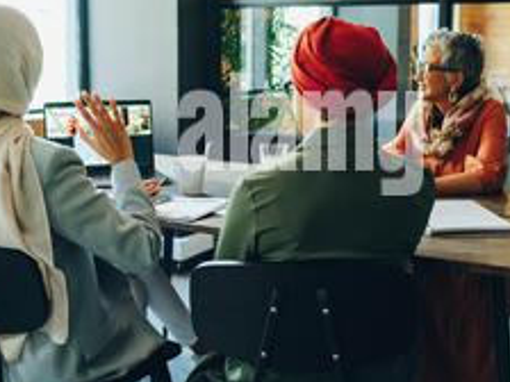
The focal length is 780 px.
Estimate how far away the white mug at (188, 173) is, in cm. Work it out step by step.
Endpoints: (190, 155), (190, 196)
True size ≈ 12.5 cm
Apparent size = 196 − 155 = 41 px
Distance from the camera = focal length × true size / apparent size = 780 × 12.5 / 41 = 237.8 cm
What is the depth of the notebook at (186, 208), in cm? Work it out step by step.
Endpoints: (155, 206), (223, 208)
True size ≈ 19.0 cm
Apparent size = √((223 − 155)² + (208 − 206)²) = 68 px
Distance from the camera = focal length × true size / apparent size = 780 × 19.0 / 68 = 217.9 cm
